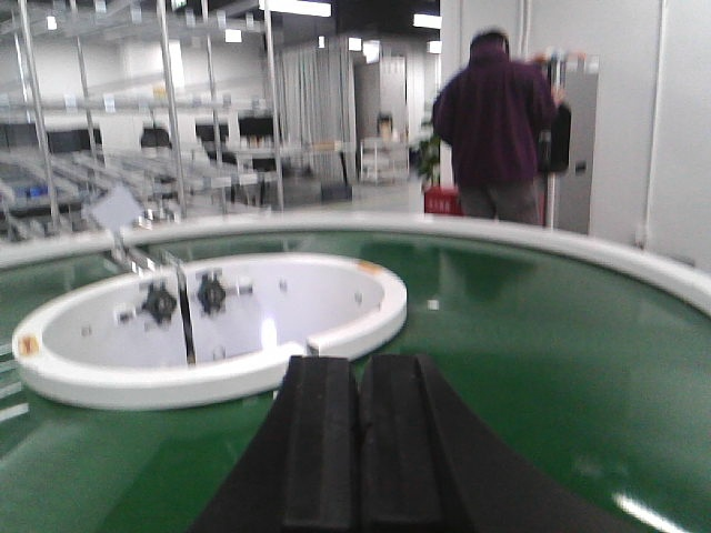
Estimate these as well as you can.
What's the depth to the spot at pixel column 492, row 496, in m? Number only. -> 0.076
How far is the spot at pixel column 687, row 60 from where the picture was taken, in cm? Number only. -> 293.6
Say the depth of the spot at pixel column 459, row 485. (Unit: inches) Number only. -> 3.1
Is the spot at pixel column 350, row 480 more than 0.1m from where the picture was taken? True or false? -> false
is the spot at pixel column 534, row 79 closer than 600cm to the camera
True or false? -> true
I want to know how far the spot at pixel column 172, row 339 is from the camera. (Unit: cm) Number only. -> 116.6
